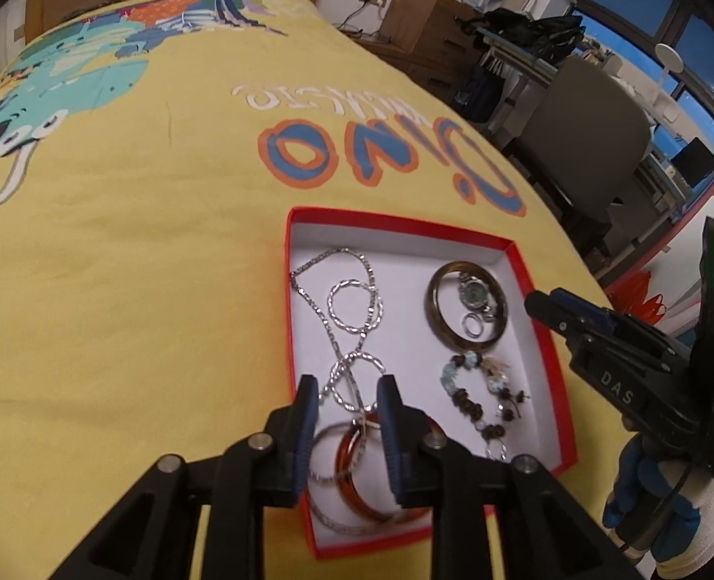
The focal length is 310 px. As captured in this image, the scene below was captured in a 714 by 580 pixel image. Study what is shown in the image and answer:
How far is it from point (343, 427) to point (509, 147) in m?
1.15

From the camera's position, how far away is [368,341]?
20.3 centimetres

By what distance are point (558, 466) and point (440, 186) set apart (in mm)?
300

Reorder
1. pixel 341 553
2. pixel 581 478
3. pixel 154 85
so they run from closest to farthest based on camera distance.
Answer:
1. pixel 341 553
2. pixel 581 478
3. pixel 154 85

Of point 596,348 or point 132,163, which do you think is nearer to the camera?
point 596,348

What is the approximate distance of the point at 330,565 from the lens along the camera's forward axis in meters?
0.12

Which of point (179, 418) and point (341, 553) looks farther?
point (179, 418)

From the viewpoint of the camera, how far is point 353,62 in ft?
1.82

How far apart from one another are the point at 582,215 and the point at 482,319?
2.853 ft

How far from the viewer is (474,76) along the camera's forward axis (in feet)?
4.08

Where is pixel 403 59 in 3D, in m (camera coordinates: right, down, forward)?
(0.253, -1.228, 1.265)

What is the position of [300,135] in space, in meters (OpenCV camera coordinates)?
(-0.060, -0.167, 0.294)

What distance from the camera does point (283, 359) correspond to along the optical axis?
0.17 metres

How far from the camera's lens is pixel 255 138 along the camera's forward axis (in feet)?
0.89

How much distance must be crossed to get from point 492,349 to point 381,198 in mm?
168

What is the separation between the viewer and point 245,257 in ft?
0.65

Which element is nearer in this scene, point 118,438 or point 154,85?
point 118,438

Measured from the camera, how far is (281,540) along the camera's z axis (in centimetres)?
11.8

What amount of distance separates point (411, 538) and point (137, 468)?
15.4cm

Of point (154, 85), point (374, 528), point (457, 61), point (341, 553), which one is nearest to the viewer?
point (341, 553)

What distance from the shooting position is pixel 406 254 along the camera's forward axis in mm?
250

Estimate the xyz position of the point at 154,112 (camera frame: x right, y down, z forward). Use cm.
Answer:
(-24.0, -21.9, 26.1)
